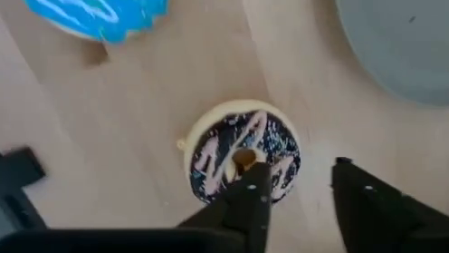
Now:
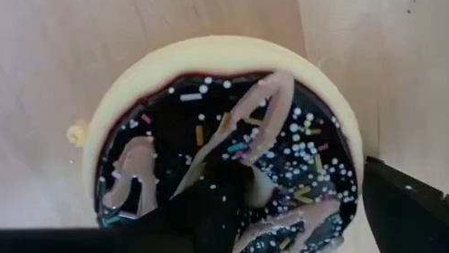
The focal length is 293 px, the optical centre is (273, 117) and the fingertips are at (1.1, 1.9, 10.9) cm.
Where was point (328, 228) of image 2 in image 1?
[291, 170]
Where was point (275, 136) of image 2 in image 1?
[263, 133]
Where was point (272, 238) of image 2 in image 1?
[271, 180]
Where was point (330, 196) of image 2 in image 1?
[289, 154]
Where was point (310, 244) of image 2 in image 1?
[285, 180]
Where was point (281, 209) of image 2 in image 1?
[271, 163]
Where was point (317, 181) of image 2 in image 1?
[282, 148]
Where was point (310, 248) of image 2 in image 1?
[285, 182]
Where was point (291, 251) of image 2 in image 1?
[278, 185]
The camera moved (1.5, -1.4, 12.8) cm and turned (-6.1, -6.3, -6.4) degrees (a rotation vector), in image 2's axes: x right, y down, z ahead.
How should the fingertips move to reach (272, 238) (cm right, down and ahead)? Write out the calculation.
Same point in image 1: (271, 180)
Lens distortion: small
Without the rotation = (271, 180) rotated by (6.1, 6.3, 6.4) degrees = (298, 149)
Parallax in y = 149 − 238 = -89 px
Pixels from centre = 149 − 117 = 32 px
Depth = (focal length × move down − pixels from centre × move ahead) ÷ parallax = (293 × (-1.4) − 32 × 12.8) ÷ (-89) = (-410.2 − 409.6) ÷ (-89) = -819.8 ÷ (-89) = 9.2 cm
Right of the camera = (x − centre x) × depth ÷ focal length = (272 − 273) × 9.2 ÷ 293 = 0.0 cm
Down from the camera = (y − centre y) × depth ÷ focal length = (238 − 117) × 9.2 ÷ 293 = 3.8 cm
From the fingertips = (right, down, depth) − fingertips = (0.0, 3.8, 9.2) − (1.1, 1.9, 10.9) = (-1.1, 1.9, -1.7) cm
Between the fingers? maybe
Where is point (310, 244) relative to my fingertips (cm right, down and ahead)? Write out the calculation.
Same point in image 1: (285, 180)
Lens distortion: small
Without the rotation = (285, 180) rotated by (6.1, 6.3, 6.4) degrees = (312, 151)
Parallax in y = 151 − 244 = -93 px
Pixels from centre = 151 − 117 = 34 px
Depth = (focal length × move down − pixels from centre × move ahead) ÷ parallax = (293 × (-1.4) − 34 × 12.8) ÷ (-93) = (-410.2 − 435.2) ÷ (-93) = -845.4 ÷ (-93) = 9.1 cm
Right of the camera = (x − centre x) × depth ÷ focal length = (310 − 273) × 9.1 ÷ 293 = 1.1 cm
Down from the camera = (y − centre y) × depth ÷ focal length = (244 − 117) × 9.1 ÷ 293 = 3.9 cm
From the fingertips = (right, down, depth) − fingertips = (1.1, 3.9, 9.1) − (1.1, 1.9, 10.9) = (0.0, 2.0, -1.8) cm
Between the fingers? maybe
